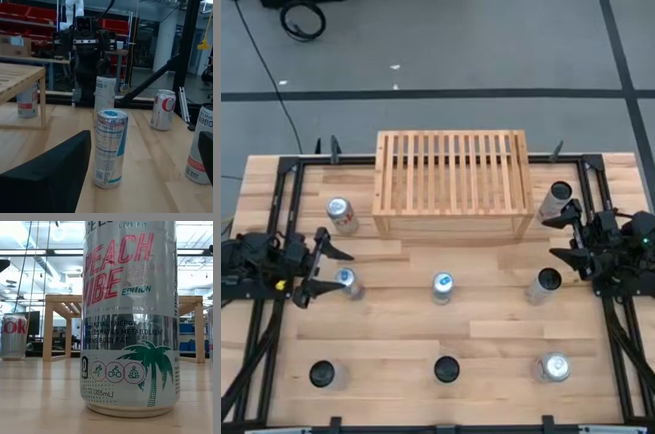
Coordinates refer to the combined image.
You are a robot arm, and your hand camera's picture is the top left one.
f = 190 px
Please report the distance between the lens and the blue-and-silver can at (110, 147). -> I'd say 31.7cm.
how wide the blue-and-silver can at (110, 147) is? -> I'd say 5.1cm.
